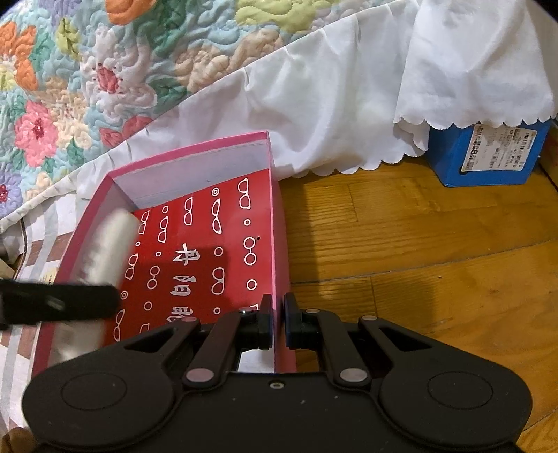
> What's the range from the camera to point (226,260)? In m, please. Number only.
0.243
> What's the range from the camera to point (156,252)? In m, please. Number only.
0.264
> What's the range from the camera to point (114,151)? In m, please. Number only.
0.332
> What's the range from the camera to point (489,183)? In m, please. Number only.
0.270
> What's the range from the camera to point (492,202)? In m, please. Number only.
0.258
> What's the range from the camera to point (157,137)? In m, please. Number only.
0.312
